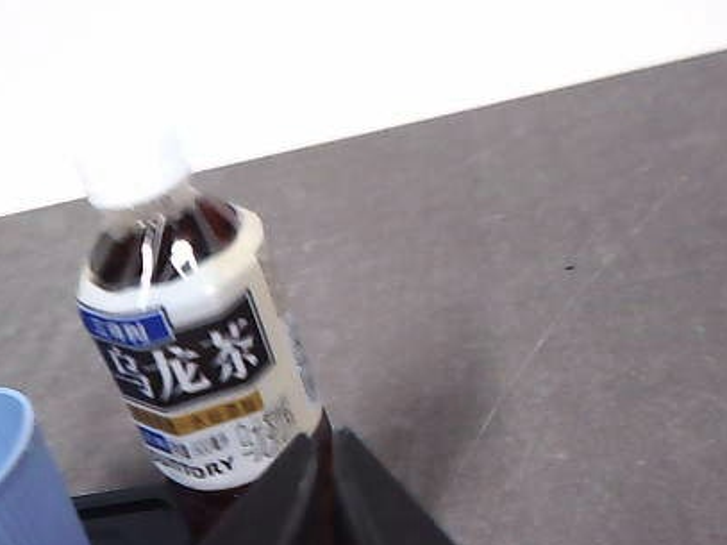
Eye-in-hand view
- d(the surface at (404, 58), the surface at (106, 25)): 26.0 cm
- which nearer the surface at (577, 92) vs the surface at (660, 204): the surface at (660, 204)
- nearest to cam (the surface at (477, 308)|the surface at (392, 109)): the surface at (477, 308)
